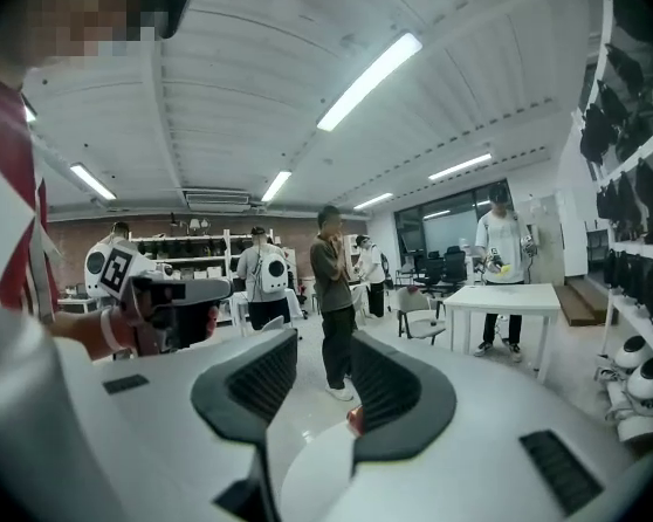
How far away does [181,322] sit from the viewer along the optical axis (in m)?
0.199

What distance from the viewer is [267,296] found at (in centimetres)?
194.5

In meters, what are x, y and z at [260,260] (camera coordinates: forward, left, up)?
(1.953, 0.759, 0.001)

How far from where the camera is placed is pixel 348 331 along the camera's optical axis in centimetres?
133.7

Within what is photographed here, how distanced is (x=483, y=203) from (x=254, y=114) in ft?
16.654

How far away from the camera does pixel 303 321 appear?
137.32 inches

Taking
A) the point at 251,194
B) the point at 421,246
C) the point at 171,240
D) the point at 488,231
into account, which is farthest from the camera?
the point at 421,246

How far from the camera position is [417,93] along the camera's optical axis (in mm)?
1339

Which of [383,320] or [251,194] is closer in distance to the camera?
[383,320]

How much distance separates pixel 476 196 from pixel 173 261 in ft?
23.035

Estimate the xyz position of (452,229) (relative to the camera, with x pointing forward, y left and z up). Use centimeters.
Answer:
(413.6, -340.2, 78.5)

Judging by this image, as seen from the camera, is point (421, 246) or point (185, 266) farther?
point (421, 246)

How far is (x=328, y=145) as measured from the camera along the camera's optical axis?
2.353 m

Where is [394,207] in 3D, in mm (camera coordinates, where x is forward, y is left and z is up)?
(4985, -2080, 1590)

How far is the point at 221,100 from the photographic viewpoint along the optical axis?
1.222 m

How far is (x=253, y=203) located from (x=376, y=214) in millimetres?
3679

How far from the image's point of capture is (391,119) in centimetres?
182.5

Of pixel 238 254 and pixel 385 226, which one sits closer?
pixel 238 254

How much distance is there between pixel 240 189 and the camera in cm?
339.9

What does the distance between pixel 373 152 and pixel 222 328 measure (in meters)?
4.306

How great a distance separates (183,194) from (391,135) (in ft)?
12.832

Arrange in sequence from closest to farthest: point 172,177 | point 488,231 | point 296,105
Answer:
point 488,231 < point 296,105 < point 172,177

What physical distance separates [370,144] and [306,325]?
10.926ft
